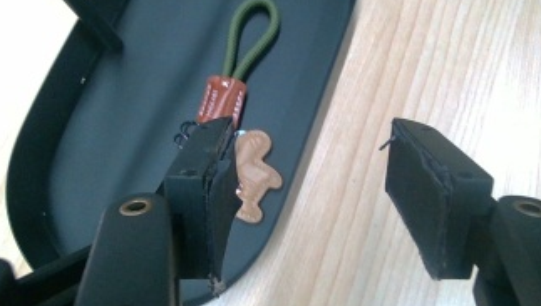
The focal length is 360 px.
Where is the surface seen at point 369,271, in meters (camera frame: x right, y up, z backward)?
(0.062, -0.074, -0.223)

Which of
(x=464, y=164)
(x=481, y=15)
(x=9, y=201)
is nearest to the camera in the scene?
(x=464, y=164)

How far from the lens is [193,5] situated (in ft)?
0.833

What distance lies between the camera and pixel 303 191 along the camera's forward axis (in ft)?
0.763

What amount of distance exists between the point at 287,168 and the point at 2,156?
18.0cm

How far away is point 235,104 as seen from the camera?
9.32 inches

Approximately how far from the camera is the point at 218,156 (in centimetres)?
9.0

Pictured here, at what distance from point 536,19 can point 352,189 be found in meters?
0.188

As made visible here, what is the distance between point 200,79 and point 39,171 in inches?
4.43

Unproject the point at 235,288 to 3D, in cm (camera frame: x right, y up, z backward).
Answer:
(-2.1, -8.2, -22.2)

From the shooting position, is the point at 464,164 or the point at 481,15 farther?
the point at 481,15

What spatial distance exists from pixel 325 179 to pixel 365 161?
2.9 centimetres

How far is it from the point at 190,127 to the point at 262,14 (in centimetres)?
9.4

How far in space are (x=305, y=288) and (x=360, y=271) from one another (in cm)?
3.6

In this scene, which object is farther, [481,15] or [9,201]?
[481,15]

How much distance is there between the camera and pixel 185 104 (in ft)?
0.793

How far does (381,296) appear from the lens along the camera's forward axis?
22.0 centimetres

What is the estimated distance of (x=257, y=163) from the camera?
0.231 m

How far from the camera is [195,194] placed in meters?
0.078

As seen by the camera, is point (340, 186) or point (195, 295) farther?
point (340, 186)

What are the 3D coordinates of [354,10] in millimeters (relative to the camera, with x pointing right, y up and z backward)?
(60, 101, -256)

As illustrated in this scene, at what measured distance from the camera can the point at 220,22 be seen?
25.2cm

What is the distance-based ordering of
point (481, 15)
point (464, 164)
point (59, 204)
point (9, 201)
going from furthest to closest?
point (481, 15) > point (59, 204) > point (9, 201) > point (464, 164)
